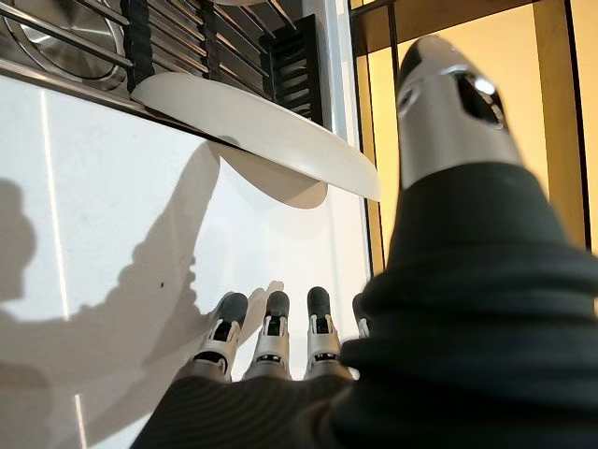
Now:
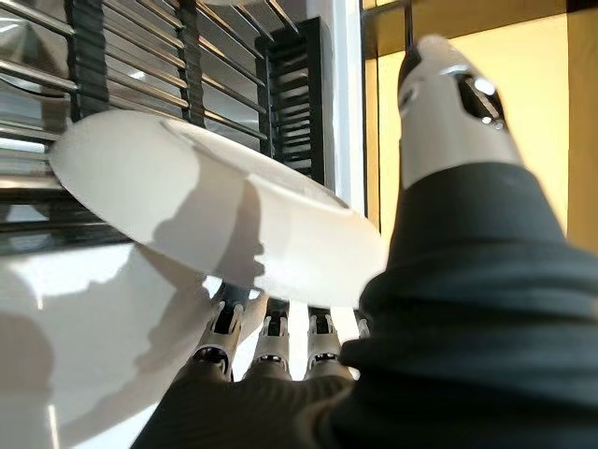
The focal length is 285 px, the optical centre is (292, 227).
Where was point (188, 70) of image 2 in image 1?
[209, 59]
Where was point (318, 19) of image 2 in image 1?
[312, 16]
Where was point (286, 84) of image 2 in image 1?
[287, 74]
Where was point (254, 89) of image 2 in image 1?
[260, 79]
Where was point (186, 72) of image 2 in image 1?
[208, 60]
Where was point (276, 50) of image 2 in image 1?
[277, 46]
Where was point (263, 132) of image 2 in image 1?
hidden
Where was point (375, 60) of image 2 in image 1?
[365, 56]
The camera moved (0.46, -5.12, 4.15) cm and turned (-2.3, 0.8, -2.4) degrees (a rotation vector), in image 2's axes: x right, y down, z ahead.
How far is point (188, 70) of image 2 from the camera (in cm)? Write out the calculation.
In image 1: (209, 59)
Lens distortion: small
With the camera's turn undone = (209, 59) rotated by (2.3, -0.8, 2.4) degrees = (210, 39)
Parallax in y = 39 − 70 = -31 px
Pixels from centre = 39 − 227 = -188 px
Depth = (focal length × move down − pixels from centre × move ahead) ÷ parallax = (285 × (-5.12) − (-188) × 4.15) ÷ (-31) = (-1459.2 − (-780.2)) ÷ (-31) = -679 ÷ (-31) = 21.9 cm
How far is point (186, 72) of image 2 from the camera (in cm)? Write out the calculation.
In image 1: (208, 60)
Lens distortion: small
With the camera's turn undone = (208, 60) rotated by (2.3, -0.8, 2.4) degrees = (209, 40)
Parallax in y = 40 − 72 = -32 px
Pixels from centre = 40 − 227 = -187 px
Depth = (focal length × move down − pixels from centre × move ahead) ÷ parallax = (285 × (-5.12) − (-187) × 4.15) ÷ (-32) = (-1459.2 − (-776.05)) ÷ (-32) = -683.15 ÷ (-32) = 21.3 cm
